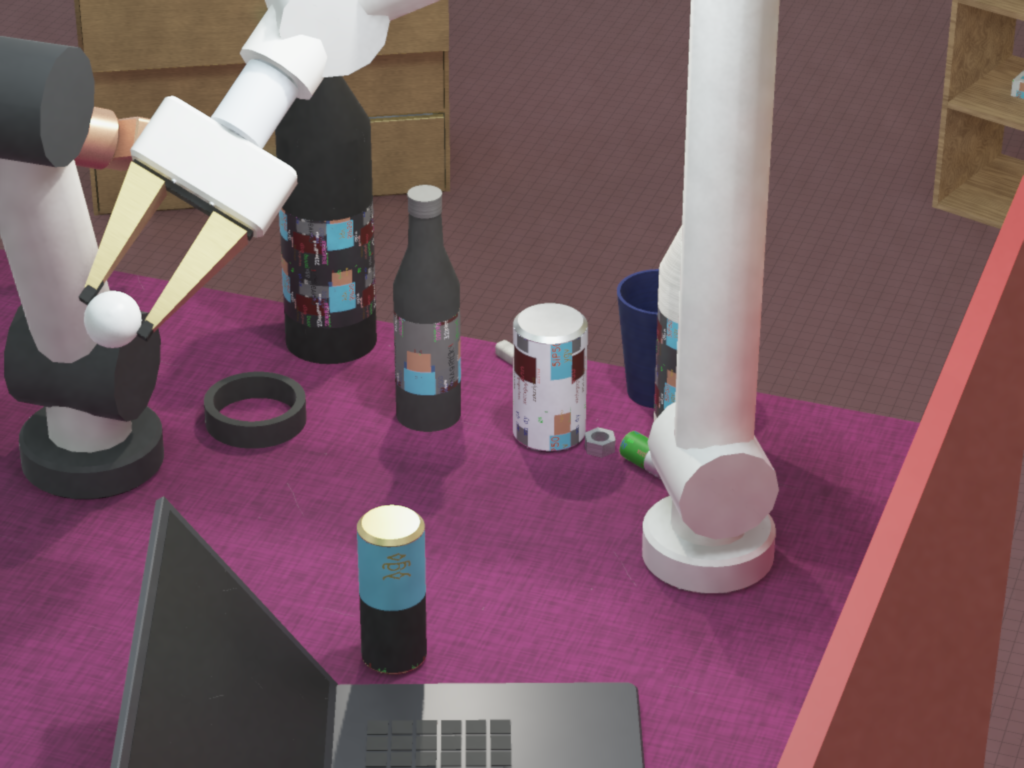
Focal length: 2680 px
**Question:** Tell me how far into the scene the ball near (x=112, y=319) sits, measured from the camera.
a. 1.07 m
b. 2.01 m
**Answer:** b. 2.01 m

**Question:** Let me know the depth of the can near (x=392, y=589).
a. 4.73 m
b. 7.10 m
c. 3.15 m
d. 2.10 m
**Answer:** d. 2.10 m

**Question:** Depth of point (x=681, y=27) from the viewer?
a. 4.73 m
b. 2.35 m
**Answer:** a. 4.73 m

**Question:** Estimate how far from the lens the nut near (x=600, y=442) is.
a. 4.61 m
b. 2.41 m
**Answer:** b. 2.41 m

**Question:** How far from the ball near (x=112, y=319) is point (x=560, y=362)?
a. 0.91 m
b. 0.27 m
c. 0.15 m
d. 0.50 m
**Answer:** d. 0.50 m

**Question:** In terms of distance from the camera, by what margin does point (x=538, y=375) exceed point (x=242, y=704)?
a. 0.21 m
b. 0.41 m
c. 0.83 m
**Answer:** b. 0.41 m

